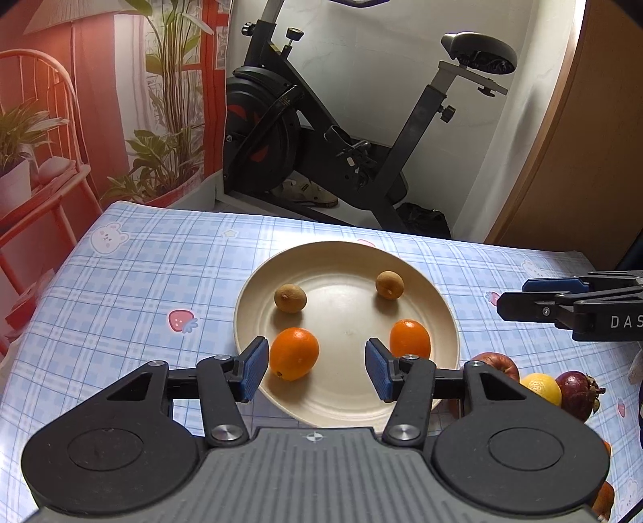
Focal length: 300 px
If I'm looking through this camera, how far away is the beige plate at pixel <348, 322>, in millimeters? 270 mm
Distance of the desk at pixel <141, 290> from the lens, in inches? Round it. 11 in
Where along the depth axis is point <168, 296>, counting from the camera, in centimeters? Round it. 27 cm
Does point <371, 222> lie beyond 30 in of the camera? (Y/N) Y
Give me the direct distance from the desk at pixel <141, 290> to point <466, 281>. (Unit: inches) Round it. 15 in
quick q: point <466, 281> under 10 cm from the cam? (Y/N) N
